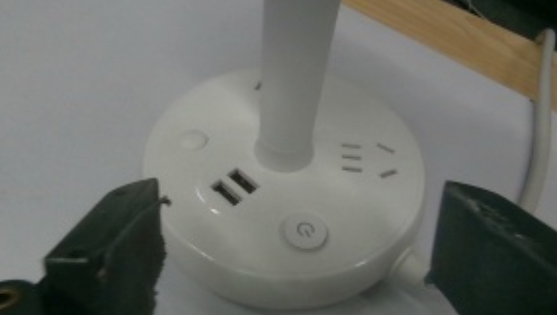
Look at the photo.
1. If I drew a straight line from the power button at pixel (305, 235) to pixel (253, 73), how long would it be in cm?
Roughly 9.3 cm.
2. How far is pixel (526, 44) from pixel (303, 145) in cm?
Roughly 26.0 cm.
3. How much distance separates the camera from the power button at pixel (305, 235) in cm?
Roughly 15.0 cm.
4. Report the depth value at pixel (518, 233). Report lengths in cm.
Roughly 7.8 cm.
5. How far away does pixel (253, 73) sit from the point where this was shot in cm?
Roughly 20.9 cm.
6. Give me the depth of pixel (335, 114). Report lengths in cm.
Roughly 19.4 cm.
